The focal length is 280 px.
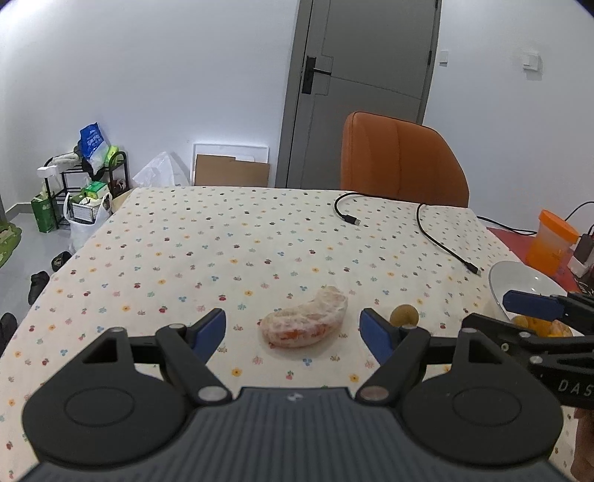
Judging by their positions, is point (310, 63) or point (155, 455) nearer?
point (155, 455)

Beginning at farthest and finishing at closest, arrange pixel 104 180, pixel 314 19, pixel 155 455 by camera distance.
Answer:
1. pixel 104 180
2. pixel 314 19
3. pixel 155 455

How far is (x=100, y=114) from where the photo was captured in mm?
1304

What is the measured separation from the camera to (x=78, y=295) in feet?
0.693

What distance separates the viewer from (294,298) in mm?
261

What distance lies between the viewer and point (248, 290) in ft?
0.861

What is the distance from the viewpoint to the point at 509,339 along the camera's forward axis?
11.8cm

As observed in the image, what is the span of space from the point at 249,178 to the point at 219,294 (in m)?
1.442

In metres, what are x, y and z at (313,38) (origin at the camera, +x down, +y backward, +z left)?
(-1.188, -1.234, -0.112)

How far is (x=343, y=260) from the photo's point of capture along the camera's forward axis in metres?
0.326

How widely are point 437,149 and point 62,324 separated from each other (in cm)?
87.0

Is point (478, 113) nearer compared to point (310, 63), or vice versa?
point (478, 113)

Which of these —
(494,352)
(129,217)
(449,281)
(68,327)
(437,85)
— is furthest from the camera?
(437,85)

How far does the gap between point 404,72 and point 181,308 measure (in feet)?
5.876

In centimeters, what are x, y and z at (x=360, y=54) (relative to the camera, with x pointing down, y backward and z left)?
(-113.5, -130.0, -39.1)

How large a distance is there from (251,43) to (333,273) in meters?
1.535

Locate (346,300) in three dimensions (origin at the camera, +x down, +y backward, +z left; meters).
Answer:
(0.048, -0.243, -0.047)

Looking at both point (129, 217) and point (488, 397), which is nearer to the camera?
point (488, 397)

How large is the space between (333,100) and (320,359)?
1588 mm

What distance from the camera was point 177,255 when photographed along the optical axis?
29.2cm

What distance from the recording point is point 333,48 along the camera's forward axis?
1277mm

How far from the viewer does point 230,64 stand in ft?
4.255

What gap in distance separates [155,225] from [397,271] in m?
0.316
